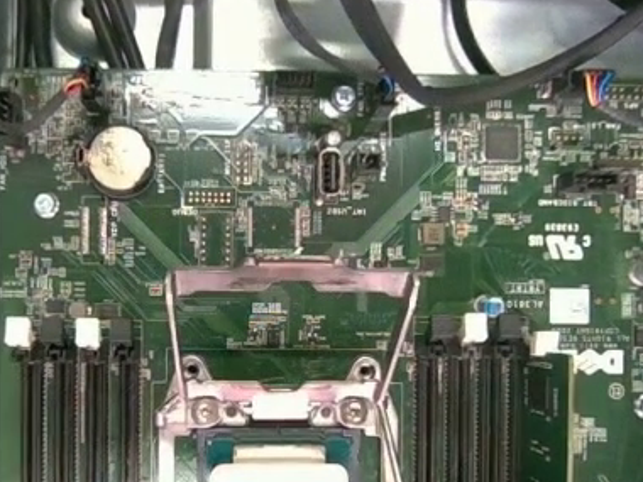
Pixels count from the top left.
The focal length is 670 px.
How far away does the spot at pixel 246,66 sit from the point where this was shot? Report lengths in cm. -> 23.5 centimetres
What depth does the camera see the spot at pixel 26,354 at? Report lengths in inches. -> 7.5 inches
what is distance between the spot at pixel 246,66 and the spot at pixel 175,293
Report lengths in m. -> 0.083 metres
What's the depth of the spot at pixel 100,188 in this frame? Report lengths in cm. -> 20.7 centimetres
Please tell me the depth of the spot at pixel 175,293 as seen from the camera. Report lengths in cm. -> 20.6 centimetres
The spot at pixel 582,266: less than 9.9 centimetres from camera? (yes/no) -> no
